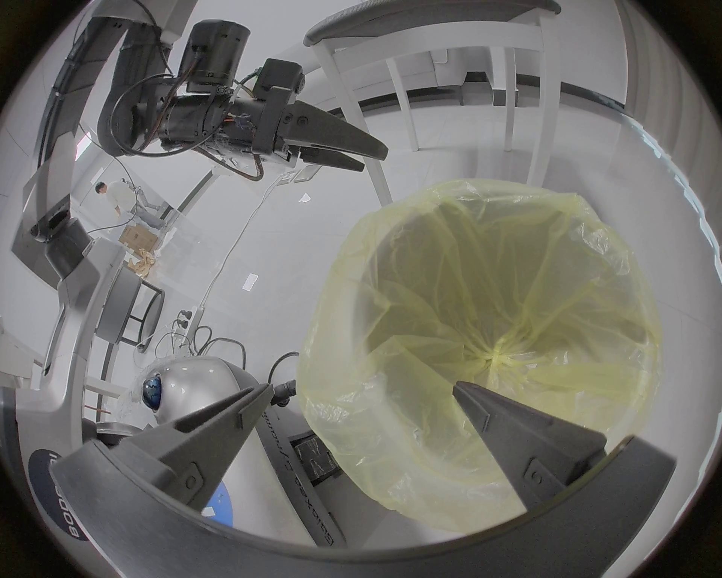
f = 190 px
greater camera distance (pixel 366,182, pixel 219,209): Pixel 219,209
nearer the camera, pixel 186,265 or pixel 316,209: Pixel 316,209
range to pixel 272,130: 10.0cm
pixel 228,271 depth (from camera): 71.0cm
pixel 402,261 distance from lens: 16.6cm
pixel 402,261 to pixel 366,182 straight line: 58.2cm
